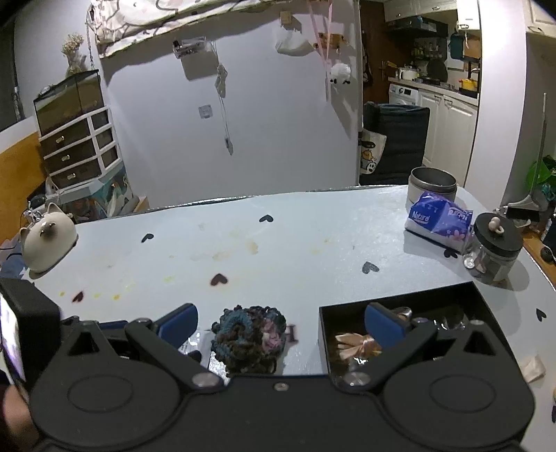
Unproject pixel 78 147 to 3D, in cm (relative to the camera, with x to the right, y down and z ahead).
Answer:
(-87.3, -39.8, 78.2)

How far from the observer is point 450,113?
161.8 centimetres

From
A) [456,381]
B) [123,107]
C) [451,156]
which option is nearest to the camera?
[456,381]

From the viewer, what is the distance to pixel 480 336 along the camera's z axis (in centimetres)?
6.4

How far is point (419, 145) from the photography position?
1.18 metres

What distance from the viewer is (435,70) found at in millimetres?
1982

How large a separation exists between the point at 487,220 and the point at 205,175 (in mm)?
1129

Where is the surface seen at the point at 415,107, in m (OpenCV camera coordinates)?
(0.672, -0.685, 1.068)

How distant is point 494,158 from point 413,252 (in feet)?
5.13

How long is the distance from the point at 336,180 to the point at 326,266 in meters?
0.92

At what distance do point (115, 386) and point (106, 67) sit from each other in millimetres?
1337

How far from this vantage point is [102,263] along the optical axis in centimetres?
44.5

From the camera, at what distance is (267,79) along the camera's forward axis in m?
0.92

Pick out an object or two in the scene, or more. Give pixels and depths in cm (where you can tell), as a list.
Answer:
- black box [462,296]: 26.4 cm
- pink bow [354,344]: 25.3 cm
- metal tin [433,183]: 49.0 cm
- cream cat-shaped pot [47,238]
- black-lidded glass jar [495,249]
- purple tissue pack [440,221]: 39.3 cm

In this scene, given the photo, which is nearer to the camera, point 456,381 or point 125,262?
point 456,381

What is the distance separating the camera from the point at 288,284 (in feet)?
1.24

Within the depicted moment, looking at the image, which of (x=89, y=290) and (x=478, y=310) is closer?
(x=478, y=310)

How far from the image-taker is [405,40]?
7.340 feet
